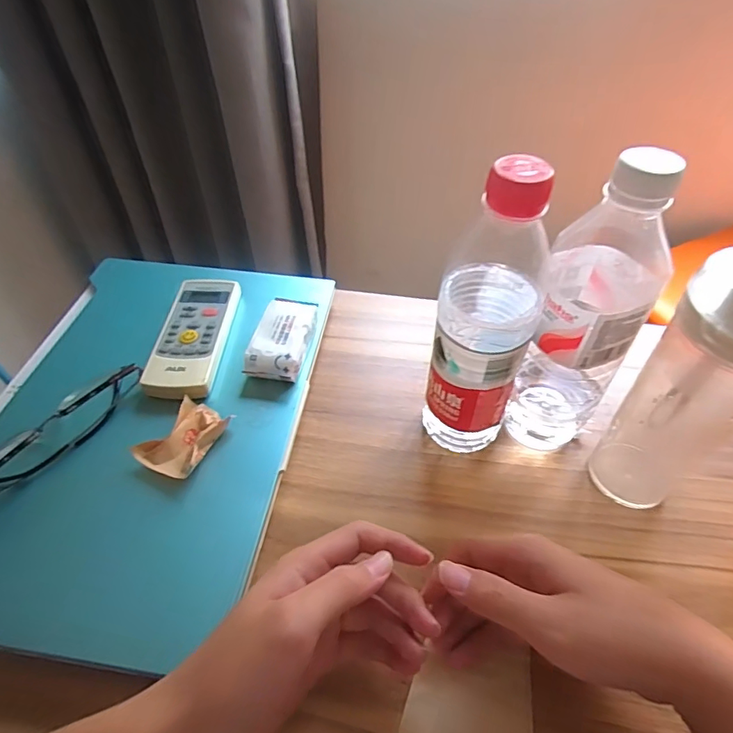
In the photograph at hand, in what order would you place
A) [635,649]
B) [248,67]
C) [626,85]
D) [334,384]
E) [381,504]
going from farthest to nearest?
[626,85], [248,67], [334,384], [381,504], [635,649]

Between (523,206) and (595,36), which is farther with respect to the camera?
(595,36)

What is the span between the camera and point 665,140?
4.029 ft

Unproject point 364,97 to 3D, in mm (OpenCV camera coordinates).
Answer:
(-4, -654, 1167)

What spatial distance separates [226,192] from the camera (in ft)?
4.196

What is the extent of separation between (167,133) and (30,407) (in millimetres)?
903

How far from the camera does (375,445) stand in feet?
1.297

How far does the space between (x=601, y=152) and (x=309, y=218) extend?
0.818 meters

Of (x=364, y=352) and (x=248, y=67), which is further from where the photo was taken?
(x=248, y=67)

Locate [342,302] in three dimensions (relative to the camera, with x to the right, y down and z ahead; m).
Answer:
(-0.026, -0.068, 0.510)

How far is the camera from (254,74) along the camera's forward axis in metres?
0.893

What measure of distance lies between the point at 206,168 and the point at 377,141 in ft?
1.457

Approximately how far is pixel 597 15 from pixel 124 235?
4.117 ft

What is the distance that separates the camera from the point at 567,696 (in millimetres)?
282

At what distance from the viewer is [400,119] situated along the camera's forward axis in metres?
1.236

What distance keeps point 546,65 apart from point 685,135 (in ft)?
1.297

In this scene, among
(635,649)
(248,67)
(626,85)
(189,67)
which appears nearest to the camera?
(635,649)

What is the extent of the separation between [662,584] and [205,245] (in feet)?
4.200

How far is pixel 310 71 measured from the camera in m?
0.974

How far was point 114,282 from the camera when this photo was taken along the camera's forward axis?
0.511m

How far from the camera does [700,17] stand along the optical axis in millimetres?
1054

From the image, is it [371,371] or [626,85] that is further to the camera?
[626,85]

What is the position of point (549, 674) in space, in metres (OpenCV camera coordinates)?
(0.110, 0.186, 0.289)
